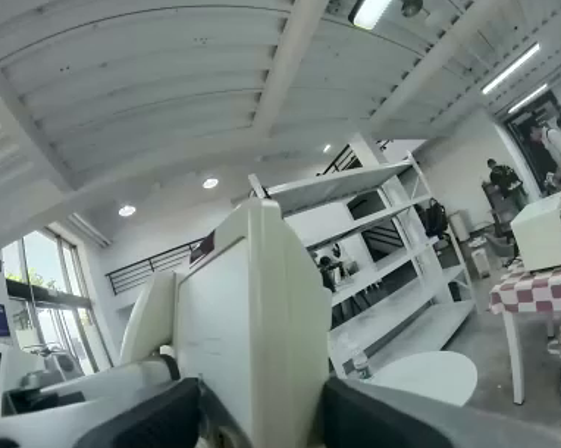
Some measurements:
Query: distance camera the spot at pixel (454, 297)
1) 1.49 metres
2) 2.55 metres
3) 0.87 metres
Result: 2)
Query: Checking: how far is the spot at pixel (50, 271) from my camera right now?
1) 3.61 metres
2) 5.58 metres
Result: 1)
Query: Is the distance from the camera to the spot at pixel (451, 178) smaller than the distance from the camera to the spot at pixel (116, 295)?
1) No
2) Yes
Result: 2)
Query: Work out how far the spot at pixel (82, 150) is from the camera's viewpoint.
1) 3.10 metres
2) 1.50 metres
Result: 2)
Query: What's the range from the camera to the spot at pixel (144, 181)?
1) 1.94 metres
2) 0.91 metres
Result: 1)
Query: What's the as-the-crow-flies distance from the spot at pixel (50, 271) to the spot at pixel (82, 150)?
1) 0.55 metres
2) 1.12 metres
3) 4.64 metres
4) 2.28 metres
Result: 3)
